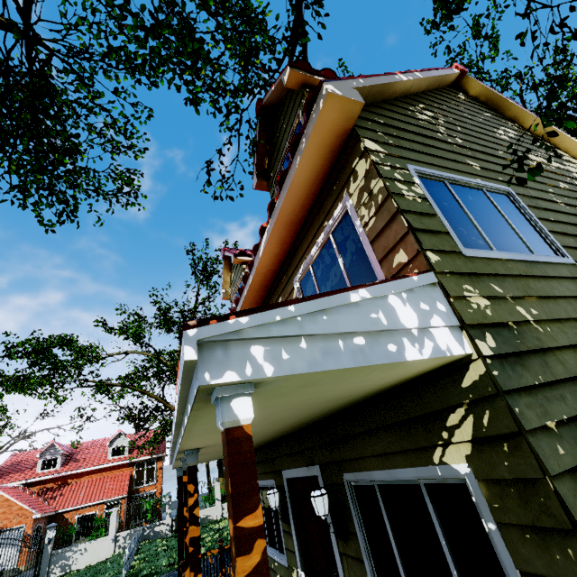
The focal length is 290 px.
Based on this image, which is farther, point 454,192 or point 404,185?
point 454,192

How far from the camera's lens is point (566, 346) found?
253 centimetres

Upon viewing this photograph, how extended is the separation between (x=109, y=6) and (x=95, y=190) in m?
7.87

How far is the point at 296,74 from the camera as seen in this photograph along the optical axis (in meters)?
4.79

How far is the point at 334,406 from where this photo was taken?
10.3 feet

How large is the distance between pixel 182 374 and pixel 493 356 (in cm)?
218

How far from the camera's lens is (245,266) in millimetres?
8766

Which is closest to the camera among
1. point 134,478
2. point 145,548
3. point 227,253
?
point 227,253

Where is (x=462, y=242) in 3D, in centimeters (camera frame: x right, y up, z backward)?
(181, 47, -300)

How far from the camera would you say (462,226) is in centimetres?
320

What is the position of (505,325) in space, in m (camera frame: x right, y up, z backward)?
(1.80, -0.31, -2.40)

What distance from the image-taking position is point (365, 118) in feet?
12.6

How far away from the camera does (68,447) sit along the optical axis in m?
32.9

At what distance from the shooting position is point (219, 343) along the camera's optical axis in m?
1.53

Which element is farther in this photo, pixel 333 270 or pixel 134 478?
pixel 134 478

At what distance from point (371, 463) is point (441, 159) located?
398 centimetres

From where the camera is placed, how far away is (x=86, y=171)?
12.0 metres

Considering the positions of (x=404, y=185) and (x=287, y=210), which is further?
(x=287, y=210)

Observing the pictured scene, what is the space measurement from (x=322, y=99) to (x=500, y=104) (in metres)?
6.03

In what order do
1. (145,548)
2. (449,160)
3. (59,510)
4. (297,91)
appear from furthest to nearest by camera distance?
(59,510), (145,548), (297,91), (449,160)

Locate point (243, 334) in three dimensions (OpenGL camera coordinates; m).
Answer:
(-0.24, -0.25, -1.58)

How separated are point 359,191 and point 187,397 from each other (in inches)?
112

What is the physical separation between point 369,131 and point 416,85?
241cm
